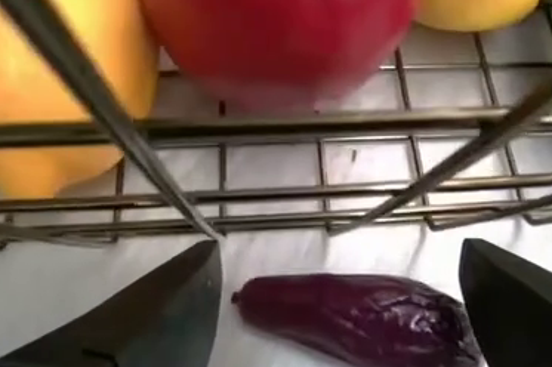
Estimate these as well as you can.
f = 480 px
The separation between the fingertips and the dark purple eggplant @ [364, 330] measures 1.8 centimetres.
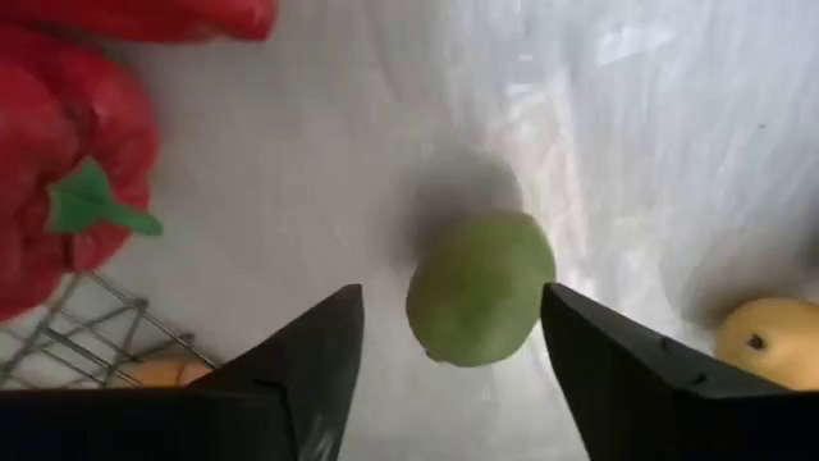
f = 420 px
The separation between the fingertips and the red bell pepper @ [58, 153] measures 9.6 centimetres.
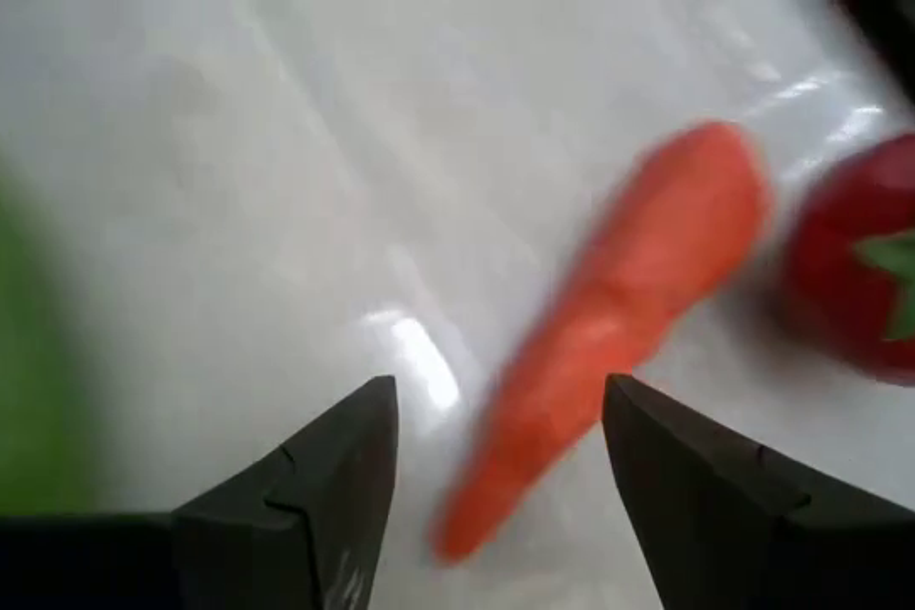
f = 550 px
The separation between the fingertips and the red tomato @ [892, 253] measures 11.8 centimetres.
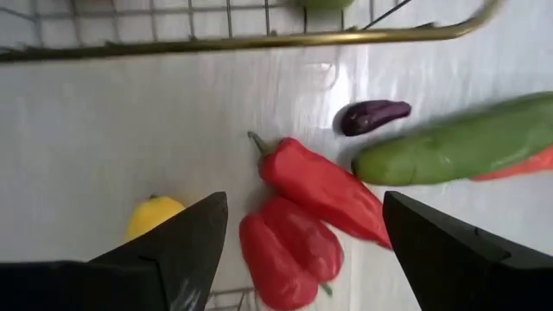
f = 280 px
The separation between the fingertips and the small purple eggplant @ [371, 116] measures 12.4 centimetres.
